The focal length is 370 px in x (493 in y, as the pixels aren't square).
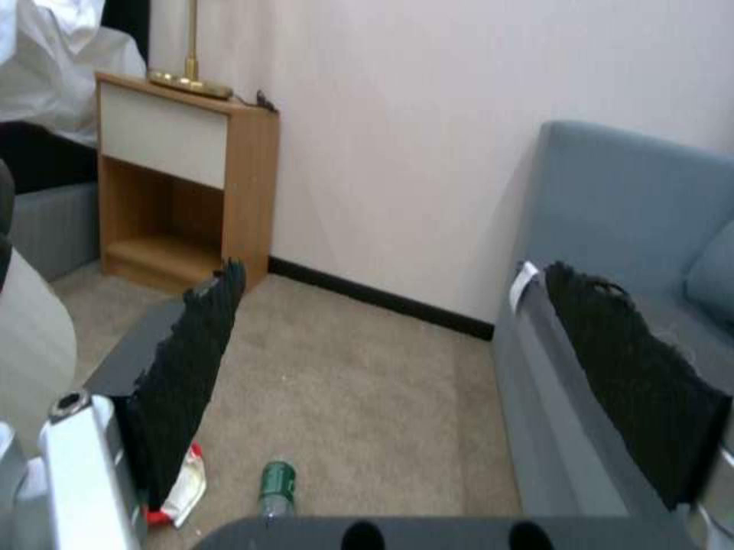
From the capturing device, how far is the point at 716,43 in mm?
1008

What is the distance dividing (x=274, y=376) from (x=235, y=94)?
30.76 inches

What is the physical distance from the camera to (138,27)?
1233 millimetres

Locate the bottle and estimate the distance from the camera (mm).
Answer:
[277,485], 585 mm

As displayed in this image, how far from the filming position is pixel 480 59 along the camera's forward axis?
1.121 metres

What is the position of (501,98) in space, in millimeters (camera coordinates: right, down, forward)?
(406, -409, 1131)

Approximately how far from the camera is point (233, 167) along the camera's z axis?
39.35 inches

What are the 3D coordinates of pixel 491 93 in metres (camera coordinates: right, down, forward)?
(0.374, -0.422, 1.133)

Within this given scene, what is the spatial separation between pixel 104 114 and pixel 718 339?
57.13 inches

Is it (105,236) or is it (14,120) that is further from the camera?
(105,236)

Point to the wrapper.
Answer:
[183,490]

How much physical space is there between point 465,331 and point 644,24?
83.8 centimetres

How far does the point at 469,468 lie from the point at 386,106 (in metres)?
0.839

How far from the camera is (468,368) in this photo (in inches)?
43.59

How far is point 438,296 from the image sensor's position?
128.3 centimetres

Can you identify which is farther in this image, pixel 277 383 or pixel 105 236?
pixel 105 236

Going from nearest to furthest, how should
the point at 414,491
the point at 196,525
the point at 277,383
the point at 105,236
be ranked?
the point at 196,525
the point at 414,491
the point at 277,383
the point at 105,236

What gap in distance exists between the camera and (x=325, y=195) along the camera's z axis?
1283 millimetres

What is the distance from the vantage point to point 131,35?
1222 millimetres
